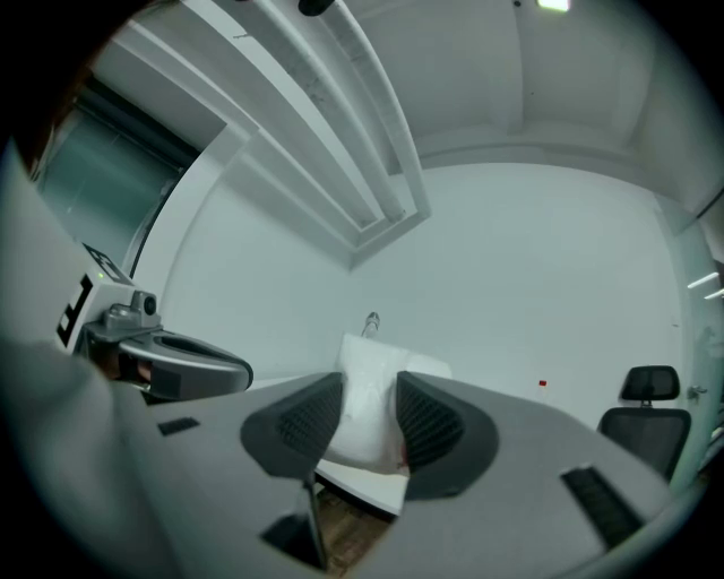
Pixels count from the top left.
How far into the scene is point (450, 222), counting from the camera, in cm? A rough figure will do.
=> 97 cm
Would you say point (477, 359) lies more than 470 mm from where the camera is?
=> Yep
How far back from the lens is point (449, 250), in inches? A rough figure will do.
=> 36 in
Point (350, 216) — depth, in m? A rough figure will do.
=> 1.19 m
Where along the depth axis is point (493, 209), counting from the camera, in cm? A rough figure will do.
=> 85 cm
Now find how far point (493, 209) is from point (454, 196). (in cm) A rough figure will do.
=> 28 cm
